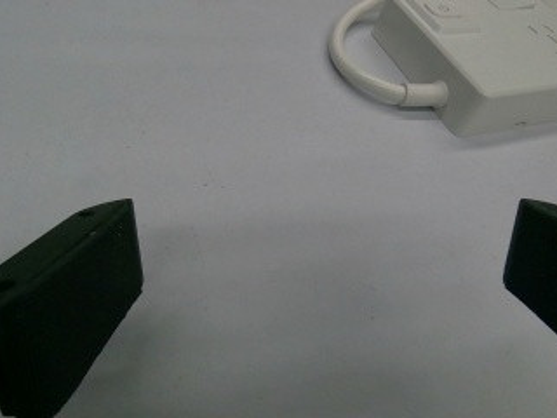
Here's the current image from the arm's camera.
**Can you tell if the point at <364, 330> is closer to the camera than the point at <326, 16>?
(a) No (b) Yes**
b

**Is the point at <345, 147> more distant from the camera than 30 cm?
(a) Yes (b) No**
b

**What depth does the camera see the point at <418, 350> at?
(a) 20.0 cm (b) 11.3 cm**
b

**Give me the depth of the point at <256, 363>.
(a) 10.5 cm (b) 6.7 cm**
a

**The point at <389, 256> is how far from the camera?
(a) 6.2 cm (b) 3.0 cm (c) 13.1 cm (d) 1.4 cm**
c

